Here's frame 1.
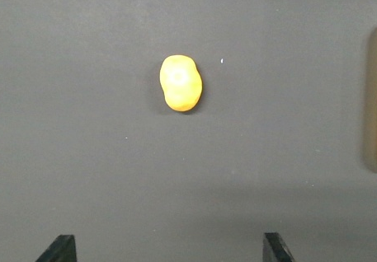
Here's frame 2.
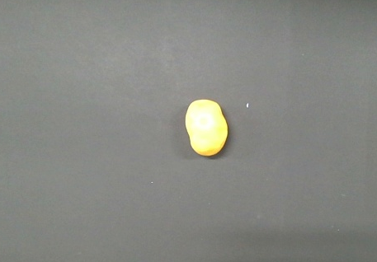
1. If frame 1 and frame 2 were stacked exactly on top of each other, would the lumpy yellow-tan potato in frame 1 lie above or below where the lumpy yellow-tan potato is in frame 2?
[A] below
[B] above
B
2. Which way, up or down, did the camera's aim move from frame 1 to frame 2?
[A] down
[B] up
B
